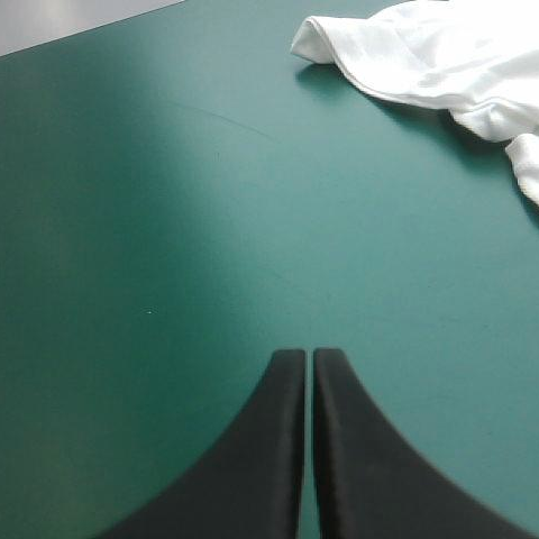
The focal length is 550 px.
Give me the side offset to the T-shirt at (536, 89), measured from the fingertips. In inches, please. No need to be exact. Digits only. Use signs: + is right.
+5
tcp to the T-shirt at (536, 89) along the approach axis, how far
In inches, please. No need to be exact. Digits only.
10
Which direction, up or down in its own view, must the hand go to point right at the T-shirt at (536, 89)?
up
